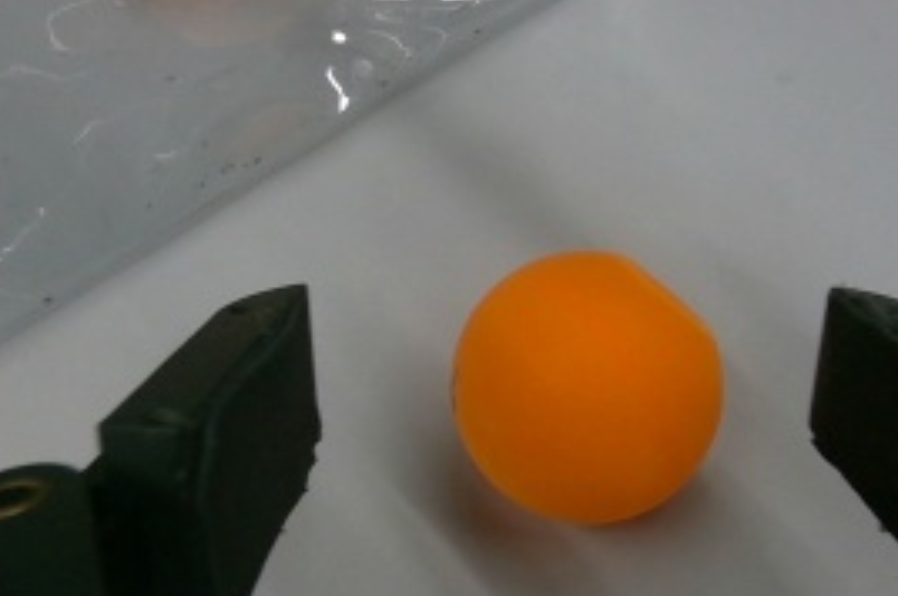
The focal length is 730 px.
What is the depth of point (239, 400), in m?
0.07
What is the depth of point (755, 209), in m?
0.15
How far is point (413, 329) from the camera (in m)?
0.14
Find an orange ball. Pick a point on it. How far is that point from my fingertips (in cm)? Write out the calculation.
Where the fingertips would meet: pixel (562, 329), depth ~ 11.2 cm
Orange ball: pixel (588, 386), depth ~ 9.4 cm
Forward = object depth - fingertip depth = 9.4 - 11.2 = -1.8 cm
Right of the fingertips ~ 0.2 cm
Down from the fingertips ~ 0.6 cm
Distance = sqrt(forward**2 + right**2 + down**2) = sqrt((-1.8)**2 + 0.2**2 + 0.6**2) = 1.9 cm
